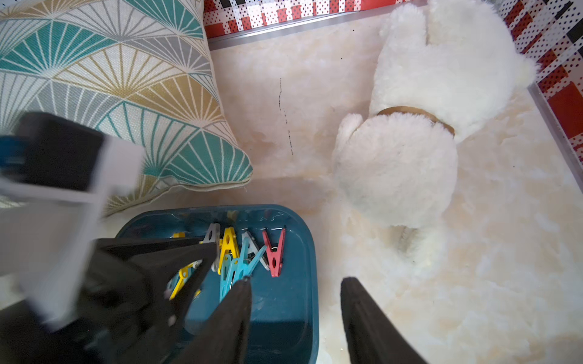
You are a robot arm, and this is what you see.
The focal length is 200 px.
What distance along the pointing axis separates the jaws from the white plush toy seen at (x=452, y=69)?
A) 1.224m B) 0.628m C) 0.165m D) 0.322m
C
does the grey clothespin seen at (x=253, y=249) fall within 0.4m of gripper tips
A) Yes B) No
A
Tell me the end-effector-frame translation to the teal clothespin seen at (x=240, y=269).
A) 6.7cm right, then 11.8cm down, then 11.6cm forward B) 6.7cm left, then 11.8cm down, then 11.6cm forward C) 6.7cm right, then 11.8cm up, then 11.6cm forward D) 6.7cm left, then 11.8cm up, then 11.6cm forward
B
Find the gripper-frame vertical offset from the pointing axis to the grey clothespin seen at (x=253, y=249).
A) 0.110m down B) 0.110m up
A
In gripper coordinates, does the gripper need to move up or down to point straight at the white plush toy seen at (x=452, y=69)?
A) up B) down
A
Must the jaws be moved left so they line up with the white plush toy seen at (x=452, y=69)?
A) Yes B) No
B
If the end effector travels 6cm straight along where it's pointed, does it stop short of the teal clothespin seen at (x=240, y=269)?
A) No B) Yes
B
